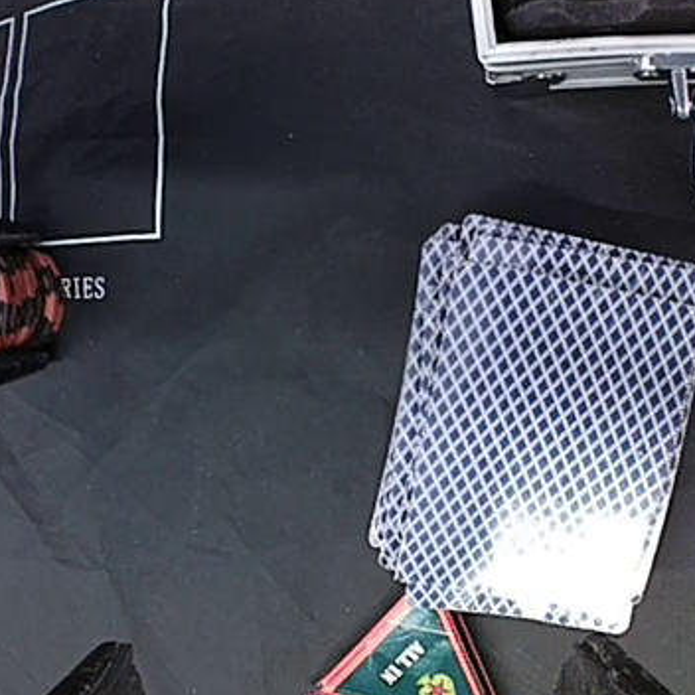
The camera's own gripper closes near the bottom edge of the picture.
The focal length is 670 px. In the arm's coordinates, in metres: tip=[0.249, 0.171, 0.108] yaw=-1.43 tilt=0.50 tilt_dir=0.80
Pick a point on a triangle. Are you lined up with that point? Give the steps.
Triangle: at (415, 680)
Spot straight below the gripper: (442, 524)
Offset right in the picture ≈ -0.012 m
Offset up in the picture ≈ -0.062 m
Picture right, in the arm's axes = (cos(yaw), sin(yaw)) = (cos(-1.43), sin(-1.43)) = (0.140, -0.990)
Picture up, in the arm's axes = (-sin(yaw), cos(yaw)) = (0.990, 0.140)
Move = offset right × picture right + offset up × picture up = -0.012 × (0.140, -0.990) + (-0.062) × (0.990, 0.140) = (-0.063, 0.003) m
Goal = tip + move = (0.249, 0.171) + (-0.063, 0.003) = (0.186, 0.174) m
Length of the move = √((-0.063)² + 0.003²) = 0.063 m
Lined up (within 0.02 m)? 0.063 ≥ 0.02, so no
